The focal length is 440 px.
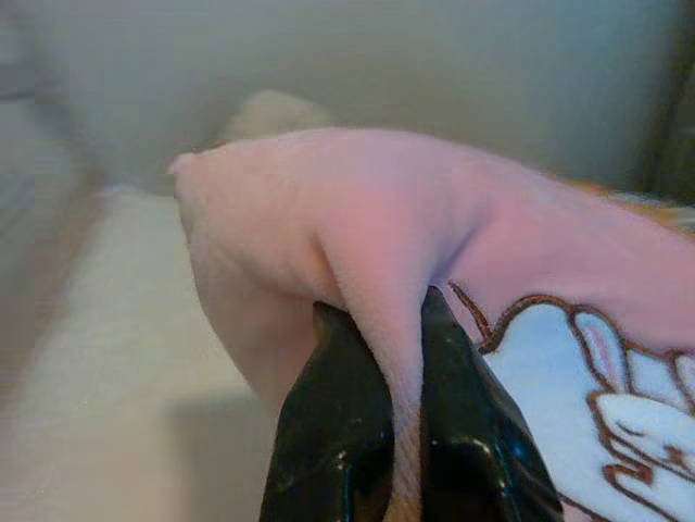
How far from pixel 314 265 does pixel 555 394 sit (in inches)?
2.52

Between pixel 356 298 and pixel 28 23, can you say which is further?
pixel 28 23

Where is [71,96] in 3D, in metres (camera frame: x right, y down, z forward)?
(-0.589, -0.348, 0.925)

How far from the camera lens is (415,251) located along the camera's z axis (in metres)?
0.084

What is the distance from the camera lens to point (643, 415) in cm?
10.7

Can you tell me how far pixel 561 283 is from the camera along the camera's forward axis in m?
0.130

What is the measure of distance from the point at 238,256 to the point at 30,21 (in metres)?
1.011

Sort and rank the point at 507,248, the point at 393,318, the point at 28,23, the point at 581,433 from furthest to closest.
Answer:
the point at 28,23
the point at 507,248
the point at 581,433
the point at 393,318

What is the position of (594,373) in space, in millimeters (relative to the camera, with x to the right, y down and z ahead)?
(60, 28, 112)

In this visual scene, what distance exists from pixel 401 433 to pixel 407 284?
0.92 inches

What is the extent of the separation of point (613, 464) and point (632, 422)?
0.015m

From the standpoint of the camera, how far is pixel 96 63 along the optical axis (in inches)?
35.54

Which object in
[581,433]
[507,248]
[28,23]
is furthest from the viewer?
[28,23]

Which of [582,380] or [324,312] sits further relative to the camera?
[582,380]

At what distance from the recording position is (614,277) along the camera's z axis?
14.0 cm

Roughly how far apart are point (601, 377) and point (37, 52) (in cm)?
109.0

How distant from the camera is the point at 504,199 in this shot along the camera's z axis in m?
0.140

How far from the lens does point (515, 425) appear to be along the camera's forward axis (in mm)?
60

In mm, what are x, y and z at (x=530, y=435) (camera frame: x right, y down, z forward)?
(24, 23, 61)

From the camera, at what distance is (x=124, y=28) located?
34.30 inches

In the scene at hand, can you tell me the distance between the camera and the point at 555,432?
3.84 inches

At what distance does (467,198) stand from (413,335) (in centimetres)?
7.3

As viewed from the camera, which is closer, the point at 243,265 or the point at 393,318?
the point at 393,318
